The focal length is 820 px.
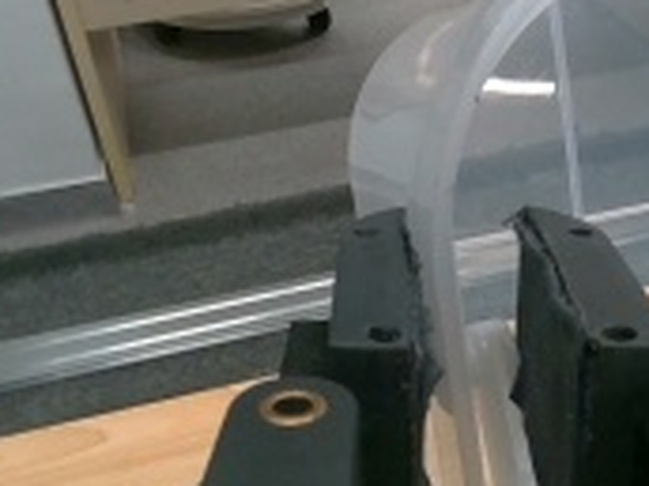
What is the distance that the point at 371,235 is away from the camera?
110mm

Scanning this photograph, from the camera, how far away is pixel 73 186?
139.4 centimetres

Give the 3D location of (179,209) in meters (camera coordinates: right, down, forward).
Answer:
(-0.247, -0.059, 1.432)

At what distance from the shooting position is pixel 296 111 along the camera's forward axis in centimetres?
163.1

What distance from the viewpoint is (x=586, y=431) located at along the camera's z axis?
0.254ft

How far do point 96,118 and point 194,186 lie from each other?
0.223 meters

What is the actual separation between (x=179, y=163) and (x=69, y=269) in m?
0.301

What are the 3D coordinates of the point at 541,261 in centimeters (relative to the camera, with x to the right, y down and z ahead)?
(2.5, 0.2, 9.4)

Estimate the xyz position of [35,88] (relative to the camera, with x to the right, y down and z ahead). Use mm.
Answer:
(-433, -234, 1264)

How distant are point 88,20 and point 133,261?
14.89 inches

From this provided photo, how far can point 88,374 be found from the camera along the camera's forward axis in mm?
1170

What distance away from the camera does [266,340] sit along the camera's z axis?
3.927 feet

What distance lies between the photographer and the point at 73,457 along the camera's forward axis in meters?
0.356

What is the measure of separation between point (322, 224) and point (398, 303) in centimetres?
129.6

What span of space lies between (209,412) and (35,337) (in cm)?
92.9

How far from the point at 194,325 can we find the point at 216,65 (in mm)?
755

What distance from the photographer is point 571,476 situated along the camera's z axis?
0.079 m

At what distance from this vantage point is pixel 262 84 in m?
1.709
